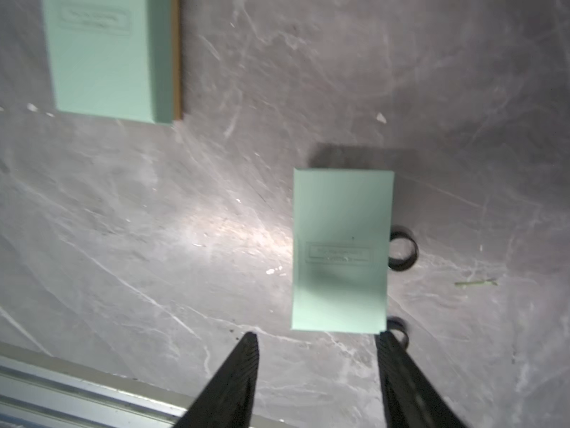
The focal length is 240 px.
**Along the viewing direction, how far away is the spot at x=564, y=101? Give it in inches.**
4.4

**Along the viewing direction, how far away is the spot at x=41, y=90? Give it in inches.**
6.4

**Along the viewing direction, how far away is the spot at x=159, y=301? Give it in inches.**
7.4

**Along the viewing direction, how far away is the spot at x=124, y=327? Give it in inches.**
7.9

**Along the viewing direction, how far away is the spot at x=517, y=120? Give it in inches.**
4.7

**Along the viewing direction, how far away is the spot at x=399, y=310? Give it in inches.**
6.2

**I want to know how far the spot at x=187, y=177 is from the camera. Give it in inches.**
6.3

